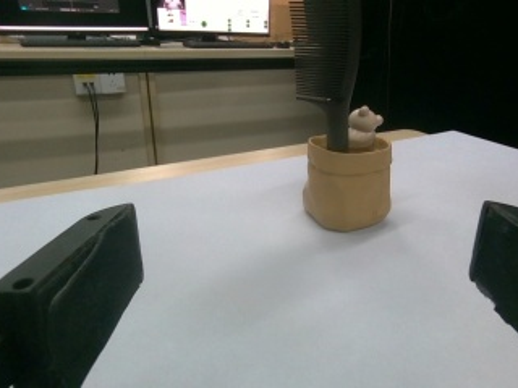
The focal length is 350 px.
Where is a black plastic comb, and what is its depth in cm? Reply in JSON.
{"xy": [326, 20], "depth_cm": 24.3}
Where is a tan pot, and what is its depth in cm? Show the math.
Location: (347, 201)
Opposite edges: (307, 182), (389, 185)
Apparent size = sqrt((389 - 307)**2 + (185 - 182)**2) = 82 px
Physical size ~ 7.5 cm
Distance from the camera = focal length * physical size / apparent size = 350 * 7.5 / 82 = 32.0 cm
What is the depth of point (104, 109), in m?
1.324
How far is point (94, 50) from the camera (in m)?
1.191
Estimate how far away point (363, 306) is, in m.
0.241
